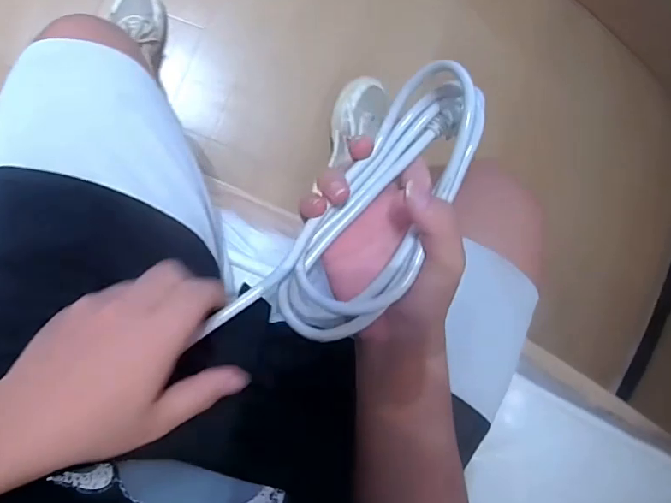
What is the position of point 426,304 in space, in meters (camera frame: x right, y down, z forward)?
(0.056, 0.030, 0.316)

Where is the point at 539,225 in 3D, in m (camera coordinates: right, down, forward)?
(0.561, -0.080, 1.357)

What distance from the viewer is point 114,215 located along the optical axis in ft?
1.086

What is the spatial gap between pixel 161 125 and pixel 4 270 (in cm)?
15.9

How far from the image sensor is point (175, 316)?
0.858ft

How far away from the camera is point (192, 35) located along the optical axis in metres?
0.872

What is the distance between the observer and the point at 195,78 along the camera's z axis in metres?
0.888

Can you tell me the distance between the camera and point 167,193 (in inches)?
14.35

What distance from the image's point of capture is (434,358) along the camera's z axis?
0.341 metres

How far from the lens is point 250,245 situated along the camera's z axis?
0.501m

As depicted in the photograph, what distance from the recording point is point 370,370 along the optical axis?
34.4 centimetres

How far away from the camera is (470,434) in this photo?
16.56 inches

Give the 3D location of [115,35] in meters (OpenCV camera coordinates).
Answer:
(-0.170, -0.187, 0.388)
